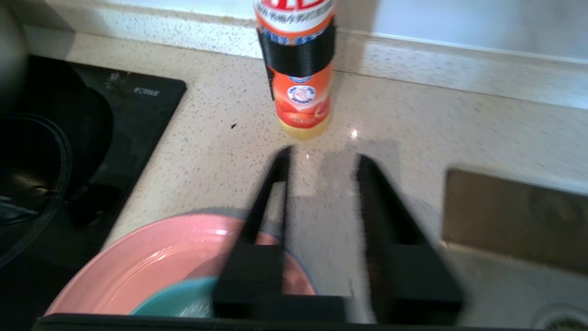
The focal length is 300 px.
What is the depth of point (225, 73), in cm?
36.0
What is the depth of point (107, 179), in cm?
30.0
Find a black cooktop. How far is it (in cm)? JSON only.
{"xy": [111, 106], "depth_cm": 34.0}
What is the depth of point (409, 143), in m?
0.305
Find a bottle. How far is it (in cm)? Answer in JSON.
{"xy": [295, 21], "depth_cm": 18.4}
